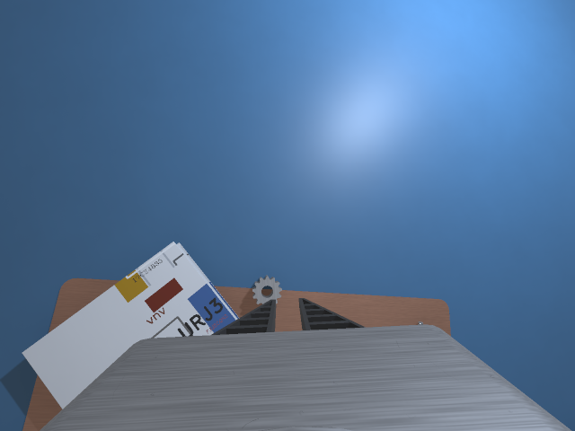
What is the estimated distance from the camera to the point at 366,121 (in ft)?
0.978

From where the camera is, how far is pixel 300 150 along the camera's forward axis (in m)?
0.276

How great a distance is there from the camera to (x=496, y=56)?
1.171 feet

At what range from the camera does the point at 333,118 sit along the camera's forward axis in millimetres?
292

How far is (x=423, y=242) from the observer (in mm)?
277

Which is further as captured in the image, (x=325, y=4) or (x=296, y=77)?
(x=325, y=4)

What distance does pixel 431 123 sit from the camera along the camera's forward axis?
1.028 ft

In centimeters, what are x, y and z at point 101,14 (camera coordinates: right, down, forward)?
(-22.8, -24.6, 27.2)

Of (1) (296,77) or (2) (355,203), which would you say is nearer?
(2) (355,203)

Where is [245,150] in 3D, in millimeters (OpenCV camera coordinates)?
(-50, -78, 266)

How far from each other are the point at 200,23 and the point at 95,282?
0.333 metres

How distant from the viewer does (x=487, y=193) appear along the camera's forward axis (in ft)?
0.999

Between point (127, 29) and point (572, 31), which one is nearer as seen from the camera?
point (127, 29)

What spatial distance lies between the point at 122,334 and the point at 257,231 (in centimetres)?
15.3

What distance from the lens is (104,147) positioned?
24.3cm

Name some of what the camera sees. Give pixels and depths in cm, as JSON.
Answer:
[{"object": "gear", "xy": [261, 285], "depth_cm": 22.5}]

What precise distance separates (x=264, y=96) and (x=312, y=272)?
22.6cm

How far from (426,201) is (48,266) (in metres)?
0.423
